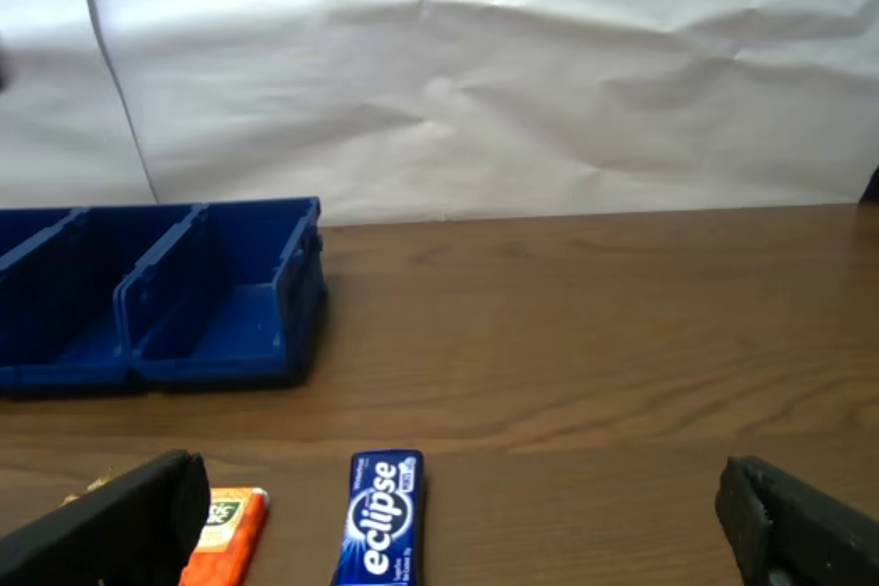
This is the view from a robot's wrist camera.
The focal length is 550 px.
What tool-frame translation puts the tip on the blue candy at [381, 519], in m? Reply in plain English.
=> Head 0.044 m left, 0.146 m down and 0.104 m forward.
What tool-frame translation puts the tip on the orange candy at [229, 519], in m? Reply in plain English.
=> Head 0.119 m left, 0.153 m down and 0.108 m forward.
How much more forward travel do the fingers need to be level with the tray at [133, 300], in m? Reply in plain English.
=> About 0.225 m.
Should you shift left or right to be lined up with the tray at [133, 300]? Reply in plain English.
=> The answer is left.
